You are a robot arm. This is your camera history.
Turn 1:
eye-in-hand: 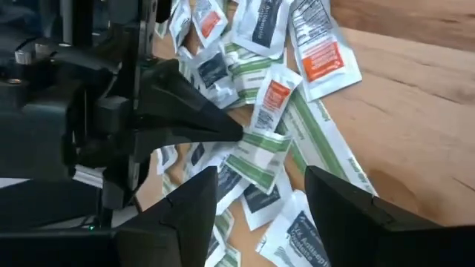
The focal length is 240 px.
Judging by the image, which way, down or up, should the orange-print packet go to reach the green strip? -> Down.
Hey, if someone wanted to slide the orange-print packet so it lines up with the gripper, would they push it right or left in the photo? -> Left.
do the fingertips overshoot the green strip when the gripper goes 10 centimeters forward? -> Yes.
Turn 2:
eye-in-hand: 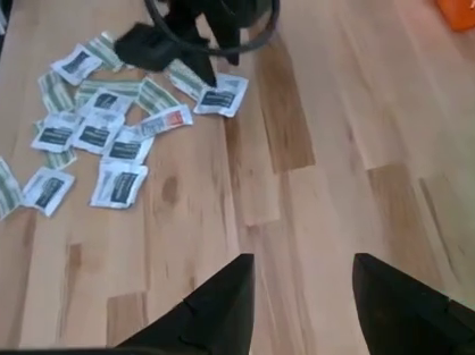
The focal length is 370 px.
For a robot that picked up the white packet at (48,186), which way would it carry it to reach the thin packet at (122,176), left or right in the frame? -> Right.
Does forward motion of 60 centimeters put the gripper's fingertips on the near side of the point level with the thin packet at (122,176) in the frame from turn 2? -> No.
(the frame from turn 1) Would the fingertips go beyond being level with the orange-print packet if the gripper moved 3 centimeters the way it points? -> No.
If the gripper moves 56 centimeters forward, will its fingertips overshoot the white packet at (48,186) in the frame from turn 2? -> Yes.
